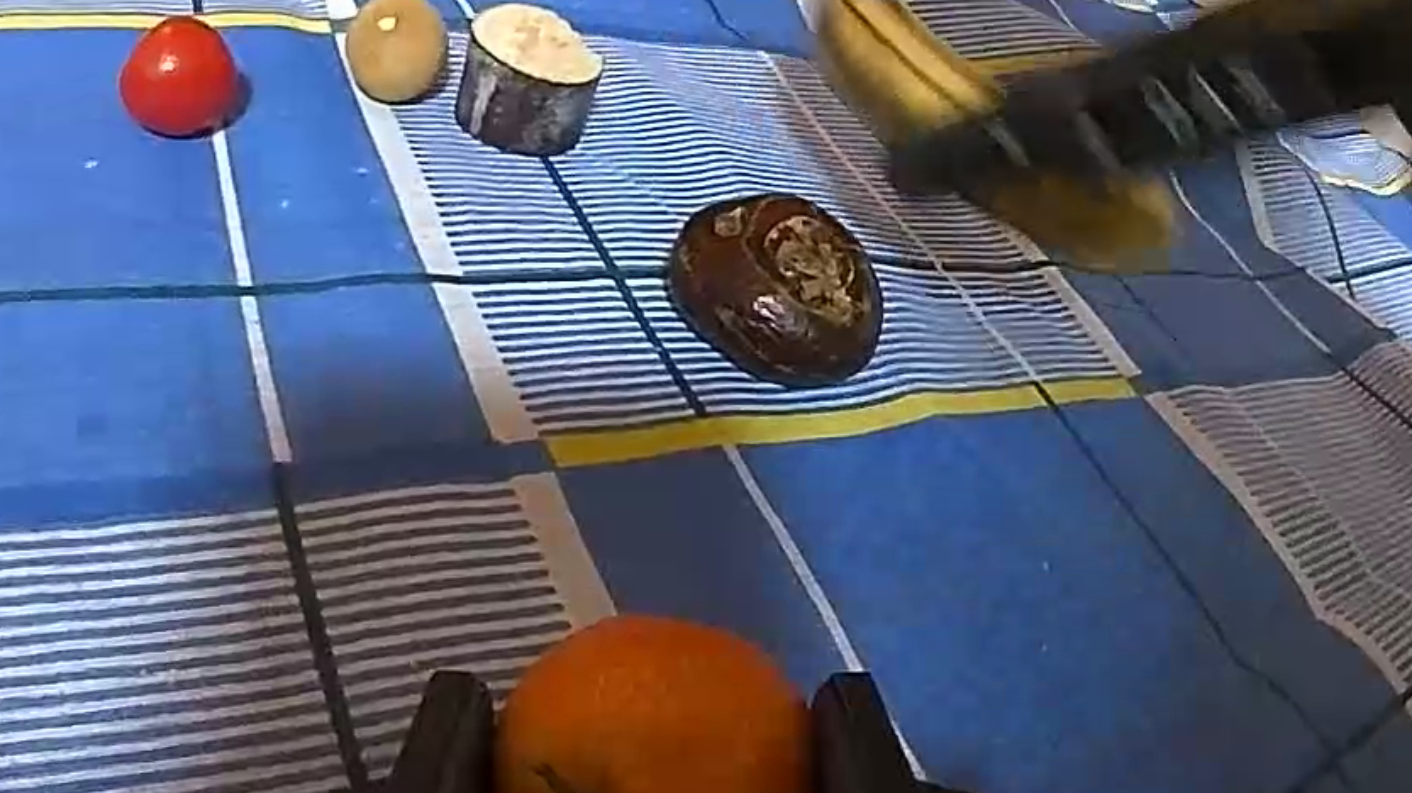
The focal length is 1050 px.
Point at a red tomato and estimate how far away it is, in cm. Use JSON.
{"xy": [182, 77], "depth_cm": 19.7}
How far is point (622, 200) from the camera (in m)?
0.240
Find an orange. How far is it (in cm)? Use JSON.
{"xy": [656, 780], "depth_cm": 10.3}
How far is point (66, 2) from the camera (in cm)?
23.0
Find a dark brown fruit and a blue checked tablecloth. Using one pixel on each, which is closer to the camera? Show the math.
Dark brown fruit: pixel (778, 288), depth ≈ 19.9 cm
Blue checked tablecloth: pixel (63, 348), depth ≈ 15.7 cm
Comparison: 15.7 < 19.9
Closer: blue checked tablecloth
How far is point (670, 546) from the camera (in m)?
0.170
